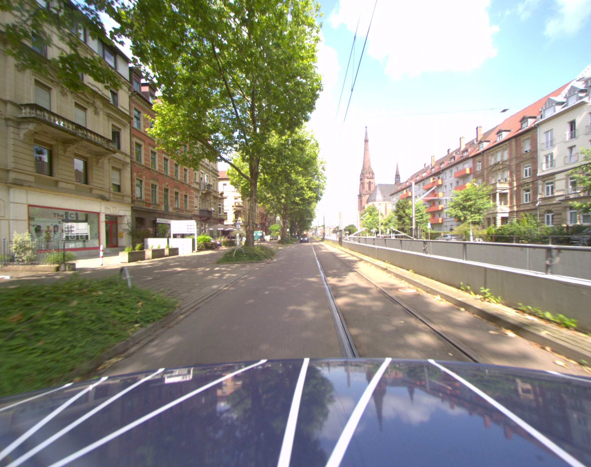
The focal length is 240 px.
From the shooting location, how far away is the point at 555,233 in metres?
22.9

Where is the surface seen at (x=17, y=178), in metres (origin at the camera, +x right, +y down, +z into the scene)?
(-15.17, -2.99, 14.12)

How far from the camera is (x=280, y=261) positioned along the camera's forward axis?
15642 mm

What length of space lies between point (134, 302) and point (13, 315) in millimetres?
1463

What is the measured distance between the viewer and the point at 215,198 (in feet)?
139

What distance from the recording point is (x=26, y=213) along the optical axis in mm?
14455

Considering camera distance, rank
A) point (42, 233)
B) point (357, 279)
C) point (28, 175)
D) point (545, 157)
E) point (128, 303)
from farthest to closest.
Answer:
1. point (545, 157)
2. point (42, 233)
3. point (28, 175)
4. point (357, 279)
5. point (128, 303)

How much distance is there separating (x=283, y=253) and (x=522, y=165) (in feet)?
121

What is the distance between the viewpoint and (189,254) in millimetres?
21028

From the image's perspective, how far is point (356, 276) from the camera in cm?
913

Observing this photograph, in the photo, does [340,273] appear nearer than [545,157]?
Yes

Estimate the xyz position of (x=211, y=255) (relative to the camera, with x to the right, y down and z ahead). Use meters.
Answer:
(-6.61, 1.76, 19.55)

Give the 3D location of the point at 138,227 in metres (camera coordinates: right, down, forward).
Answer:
(-13.96, -0.52, 22.36)

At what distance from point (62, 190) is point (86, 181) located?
2.28 meters

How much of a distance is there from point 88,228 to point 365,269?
2501cm

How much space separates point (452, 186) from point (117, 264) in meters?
57.4

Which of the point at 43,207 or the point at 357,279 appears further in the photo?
the point at 43,207

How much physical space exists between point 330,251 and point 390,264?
41.6 ft

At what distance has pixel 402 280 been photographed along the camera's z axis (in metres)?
7.53

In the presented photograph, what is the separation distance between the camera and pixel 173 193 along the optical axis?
29950 millimetres

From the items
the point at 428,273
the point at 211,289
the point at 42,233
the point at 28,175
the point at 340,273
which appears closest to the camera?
the point at 428,273

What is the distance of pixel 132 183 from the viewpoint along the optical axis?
23.3 meters

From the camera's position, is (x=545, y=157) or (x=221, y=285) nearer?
(x=221, y=285)
